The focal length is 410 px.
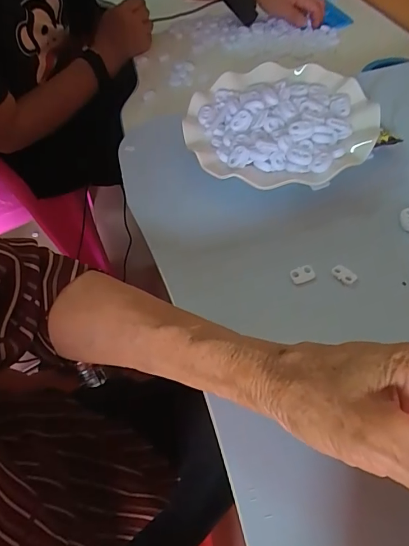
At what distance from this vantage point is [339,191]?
1.174ft

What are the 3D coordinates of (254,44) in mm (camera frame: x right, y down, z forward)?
(84, -385, 688)

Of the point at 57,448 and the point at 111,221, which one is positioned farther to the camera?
the point at 111,221

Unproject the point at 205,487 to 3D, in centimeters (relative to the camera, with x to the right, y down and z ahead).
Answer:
(0.1, 23.2, 45.0)

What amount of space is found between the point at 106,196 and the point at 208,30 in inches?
33.10

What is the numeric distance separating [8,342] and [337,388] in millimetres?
201

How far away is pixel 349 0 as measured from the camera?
0.714 m

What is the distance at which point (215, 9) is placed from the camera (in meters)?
0.713

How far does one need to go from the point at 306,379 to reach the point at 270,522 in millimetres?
114

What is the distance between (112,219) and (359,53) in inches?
40.16

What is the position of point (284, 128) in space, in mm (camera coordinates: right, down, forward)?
(73, -133, 376)

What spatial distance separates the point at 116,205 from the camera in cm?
145.9

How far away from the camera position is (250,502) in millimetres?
252

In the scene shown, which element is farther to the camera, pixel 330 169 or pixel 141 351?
pixel 330 169

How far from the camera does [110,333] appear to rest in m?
0.267

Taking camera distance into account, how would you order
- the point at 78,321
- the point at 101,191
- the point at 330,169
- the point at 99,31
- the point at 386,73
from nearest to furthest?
the point at 78,321, the point at 330,169, the point at 386,73, the point at 99,31, the point at 101,191

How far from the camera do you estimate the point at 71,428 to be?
39.6 cm

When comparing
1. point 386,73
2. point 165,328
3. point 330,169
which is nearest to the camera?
point 165,328

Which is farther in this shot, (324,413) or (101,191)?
(101,191)

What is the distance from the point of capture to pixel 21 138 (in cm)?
70.0

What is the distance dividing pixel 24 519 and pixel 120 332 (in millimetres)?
144

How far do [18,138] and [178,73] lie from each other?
0.297m

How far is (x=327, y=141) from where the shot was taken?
1.222ft
